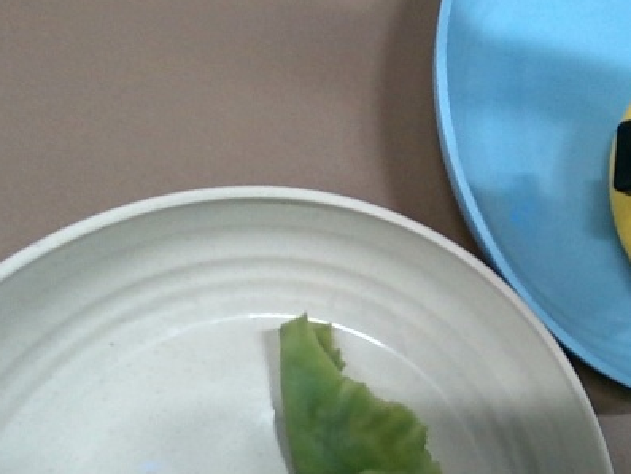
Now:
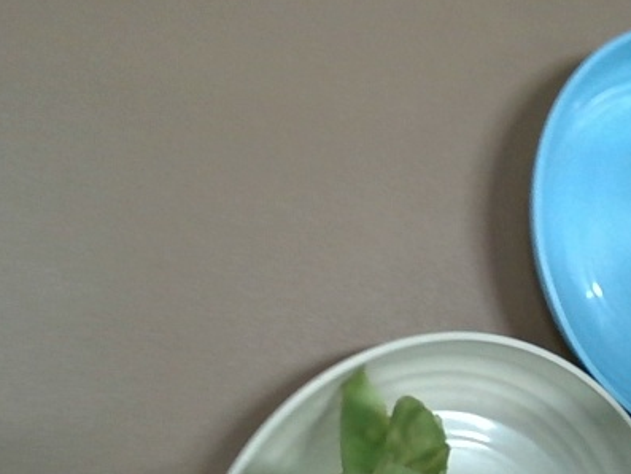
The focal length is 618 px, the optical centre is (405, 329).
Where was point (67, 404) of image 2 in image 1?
out of view
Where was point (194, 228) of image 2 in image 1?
[26, 50]
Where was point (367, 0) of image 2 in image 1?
out of view
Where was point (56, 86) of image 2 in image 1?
out of view
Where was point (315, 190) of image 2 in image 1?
[205, 16]
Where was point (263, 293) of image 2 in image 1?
[132, 146]
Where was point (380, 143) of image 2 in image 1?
out of view
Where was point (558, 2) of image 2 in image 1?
out of view
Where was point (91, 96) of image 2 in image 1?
out of view
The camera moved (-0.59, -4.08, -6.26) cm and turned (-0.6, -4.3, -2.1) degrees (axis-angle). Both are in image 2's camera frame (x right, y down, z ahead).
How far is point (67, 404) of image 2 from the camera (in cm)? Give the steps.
Same point in image 1: out of view, so can't triangulate
Depth ≈ 21.0 cm
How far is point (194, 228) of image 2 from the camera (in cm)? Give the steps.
Same point in image 1: (26, 50)
Lens distortion: small
Without the rotation = (26, 50) rotated by (0.6, 4.3, 2.1) degrees = (96, 41)
Parallax in y = 41 - 228 = -187 px
Pixels from centre = 41 - 329 = -288 px
Depth = (focal length · move down - pixels from centre · move ahead) / parallax = (618 · (-4.08) - (-288) · (-6.26)) / (-187) = (-2521.44 - 1802.88) / (-187) = -4324.32 / (-187) = 23.1 cm
